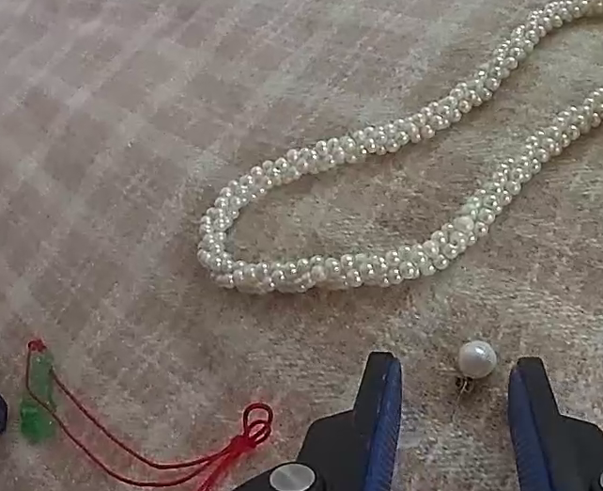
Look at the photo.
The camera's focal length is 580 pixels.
(1) Pick the nearer of the spot at 336,71 and the spot at 332,236.
Solution: The spot at 332,236.
(2) Which is the closer of the two, the spot at 435,281 or the spot at 24,425?
Solution: The spot at 435,281.
(3) How far is it from the spot at 336,71 over to the spot at 24,425? Don't use digits.
Solution: Sixteen centimetres.
